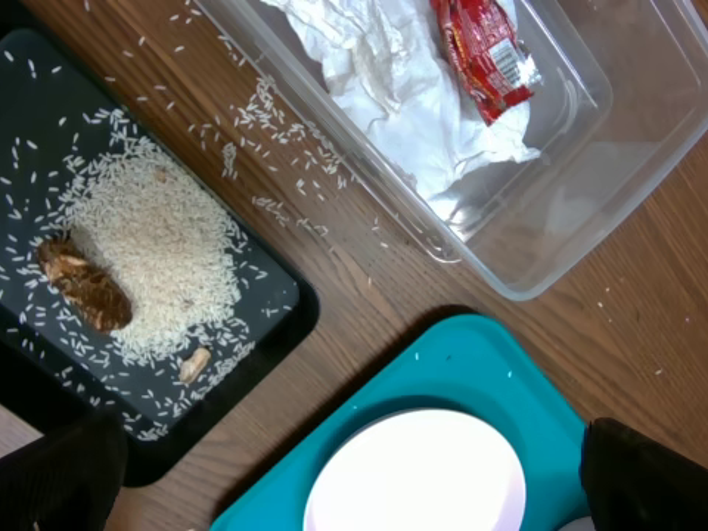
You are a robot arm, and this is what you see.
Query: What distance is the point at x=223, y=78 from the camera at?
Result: About 31.5 cm.
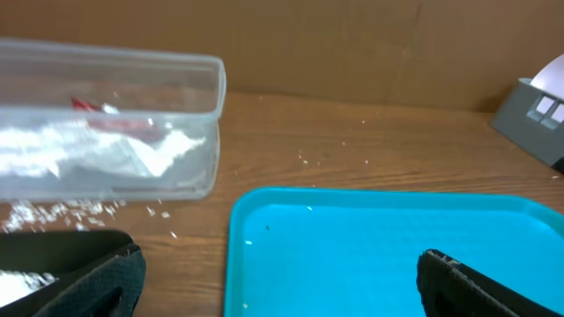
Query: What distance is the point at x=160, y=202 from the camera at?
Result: About 30.7 cm.
